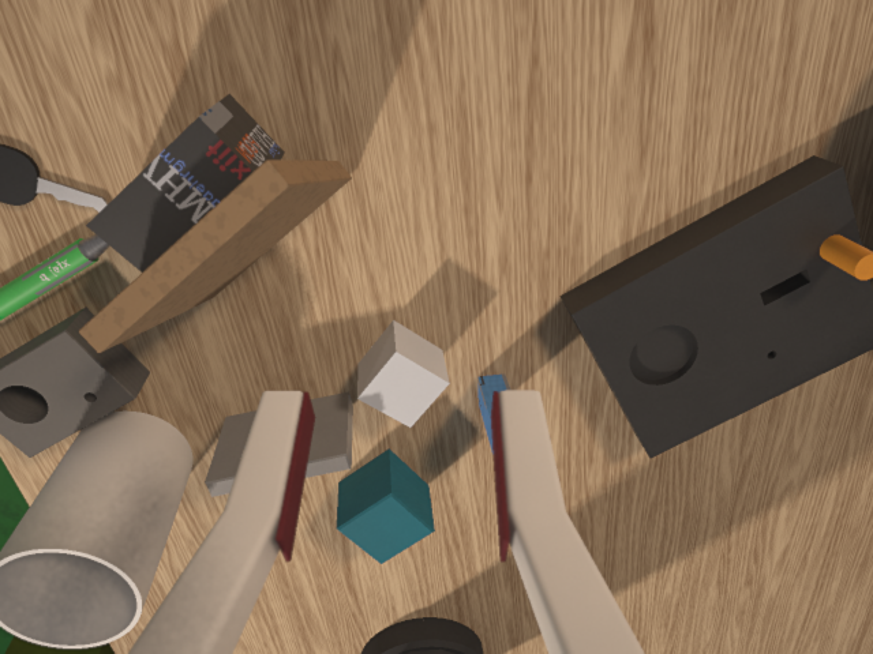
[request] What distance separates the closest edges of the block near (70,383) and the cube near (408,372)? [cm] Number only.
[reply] 10.5
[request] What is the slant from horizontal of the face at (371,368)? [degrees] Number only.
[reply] 89
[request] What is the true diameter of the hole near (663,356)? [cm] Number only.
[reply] 3.6
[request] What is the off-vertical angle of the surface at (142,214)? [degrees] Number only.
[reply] 90
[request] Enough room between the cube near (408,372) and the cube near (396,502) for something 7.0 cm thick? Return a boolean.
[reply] false
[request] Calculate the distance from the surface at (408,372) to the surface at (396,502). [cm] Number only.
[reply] 7.7
